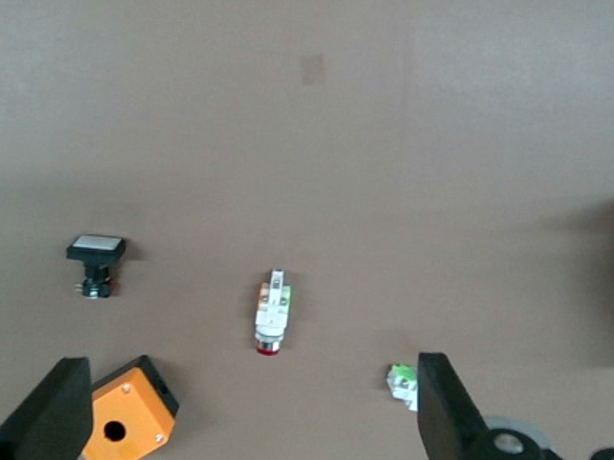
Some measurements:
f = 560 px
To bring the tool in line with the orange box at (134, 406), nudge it left.
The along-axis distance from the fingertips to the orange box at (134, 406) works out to 33.9 cm.
